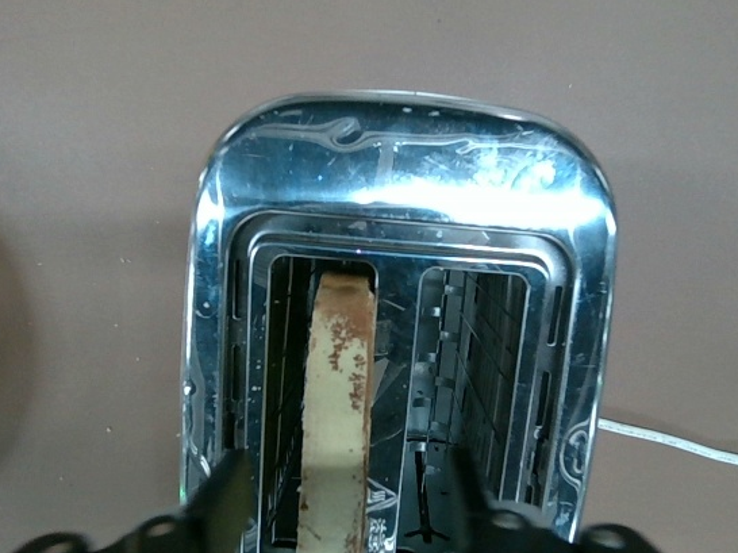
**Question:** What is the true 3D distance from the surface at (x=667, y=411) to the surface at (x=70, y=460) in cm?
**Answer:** Going straight from the surface at (x=667, y=411) to the surface at (x=70, y=460) covers 44.0 centimeters.

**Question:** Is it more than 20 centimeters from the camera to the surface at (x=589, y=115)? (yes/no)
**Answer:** yes

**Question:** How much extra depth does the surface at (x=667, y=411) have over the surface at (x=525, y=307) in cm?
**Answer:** Taking the surface at (x=525, y=307) as the reference, the surface at (x=667, y=411) is farther away by 18.4 centimeters.

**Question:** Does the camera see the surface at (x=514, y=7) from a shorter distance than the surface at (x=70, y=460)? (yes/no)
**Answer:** yes

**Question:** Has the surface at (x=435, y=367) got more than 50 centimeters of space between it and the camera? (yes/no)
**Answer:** no

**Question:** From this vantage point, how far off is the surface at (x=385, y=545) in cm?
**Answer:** From the lens, the surface at (x=385, y=545) is about 19.4 centimeters away.

